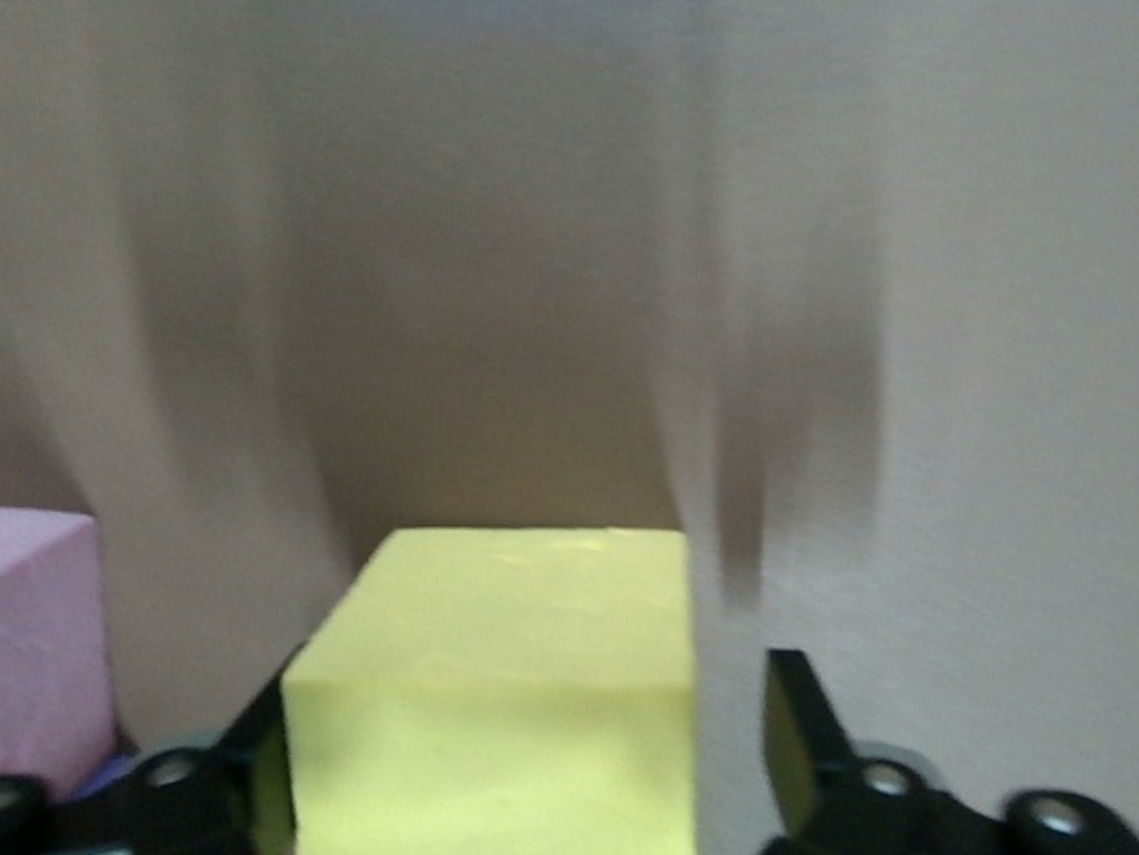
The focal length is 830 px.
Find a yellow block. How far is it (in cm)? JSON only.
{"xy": [493, 694], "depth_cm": 11.5}
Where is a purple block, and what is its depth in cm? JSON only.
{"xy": [13, 679], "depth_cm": 16.3}
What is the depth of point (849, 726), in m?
0.179
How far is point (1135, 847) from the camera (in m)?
0.095
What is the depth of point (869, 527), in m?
0.169
